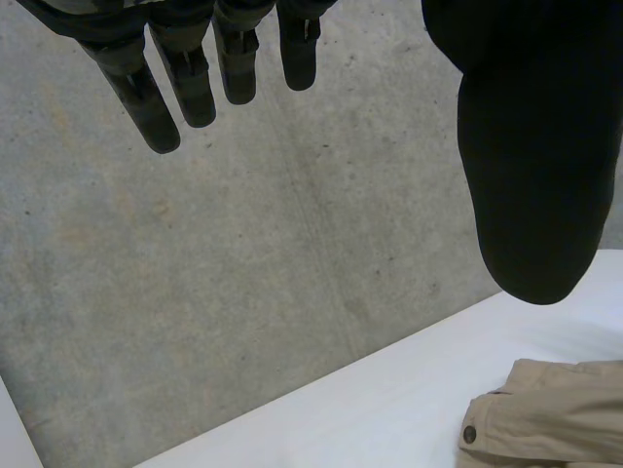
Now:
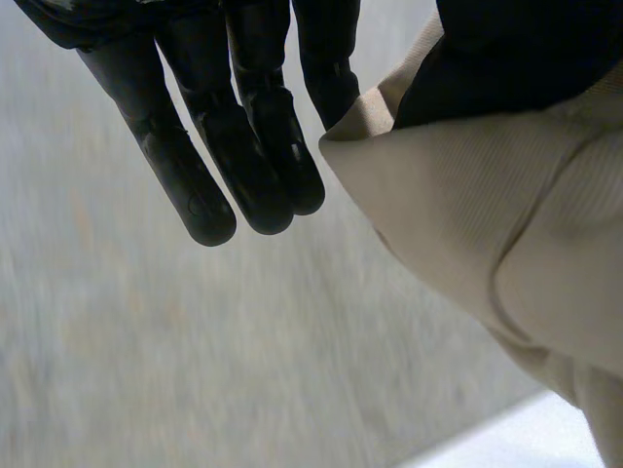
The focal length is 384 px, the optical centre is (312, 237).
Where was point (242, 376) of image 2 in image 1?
[233, 270]
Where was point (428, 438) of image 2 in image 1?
[405, 324]
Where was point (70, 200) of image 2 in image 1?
[44, 94]
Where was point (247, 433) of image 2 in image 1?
[240, 319]
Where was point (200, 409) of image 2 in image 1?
[194, 298]
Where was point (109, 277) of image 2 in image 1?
[95, 175]
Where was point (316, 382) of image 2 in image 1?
[303, 275]
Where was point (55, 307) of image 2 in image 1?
[45, 205]
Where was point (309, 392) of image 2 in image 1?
[296, 284]
